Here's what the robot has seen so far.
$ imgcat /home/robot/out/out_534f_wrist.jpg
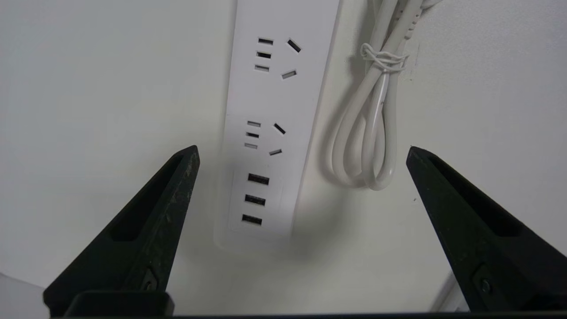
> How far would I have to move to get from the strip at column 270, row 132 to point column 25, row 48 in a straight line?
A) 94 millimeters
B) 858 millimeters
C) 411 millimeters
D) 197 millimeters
D
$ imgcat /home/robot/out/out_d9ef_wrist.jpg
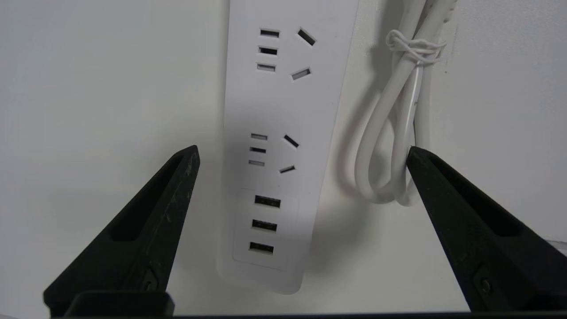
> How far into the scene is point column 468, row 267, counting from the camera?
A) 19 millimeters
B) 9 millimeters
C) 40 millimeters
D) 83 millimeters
D
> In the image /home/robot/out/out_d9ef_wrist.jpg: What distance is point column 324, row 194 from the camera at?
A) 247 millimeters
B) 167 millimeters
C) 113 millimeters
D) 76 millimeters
B
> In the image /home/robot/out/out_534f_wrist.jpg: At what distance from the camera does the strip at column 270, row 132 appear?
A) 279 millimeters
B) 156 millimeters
B
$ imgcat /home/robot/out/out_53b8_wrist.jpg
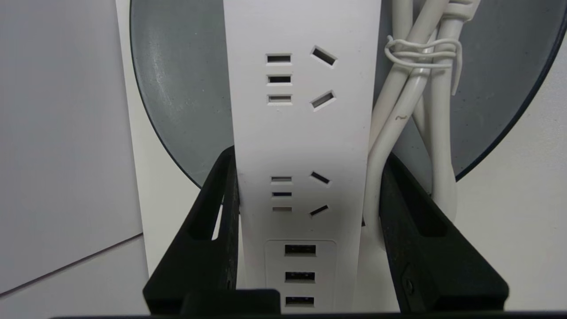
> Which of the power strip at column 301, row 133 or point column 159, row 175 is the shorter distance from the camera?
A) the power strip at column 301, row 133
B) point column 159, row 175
A
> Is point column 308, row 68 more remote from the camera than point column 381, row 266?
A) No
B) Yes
A
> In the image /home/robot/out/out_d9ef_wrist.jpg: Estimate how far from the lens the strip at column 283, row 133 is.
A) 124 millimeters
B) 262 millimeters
A
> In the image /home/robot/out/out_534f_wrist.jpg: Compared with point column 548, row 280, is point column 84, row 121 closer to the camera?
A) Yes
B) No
B
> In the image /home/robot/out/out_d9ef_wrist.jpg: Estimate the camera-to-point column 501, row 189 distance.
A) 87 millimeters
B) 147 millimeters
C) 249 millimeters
B
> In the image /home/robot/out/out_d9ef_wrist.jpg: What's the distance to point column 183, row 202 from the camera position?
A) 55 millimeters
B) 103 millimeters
B
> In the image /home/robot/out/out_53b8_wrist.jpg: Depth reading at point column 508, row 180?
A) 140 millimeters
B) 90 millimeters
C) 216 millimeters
A
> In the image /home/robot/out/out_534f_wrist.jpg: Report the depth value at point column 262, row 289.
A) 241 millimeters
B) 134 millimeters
A
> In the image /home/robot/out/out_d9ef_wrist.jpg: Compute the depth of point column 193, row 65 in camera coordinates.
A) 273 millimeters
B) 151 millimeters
B
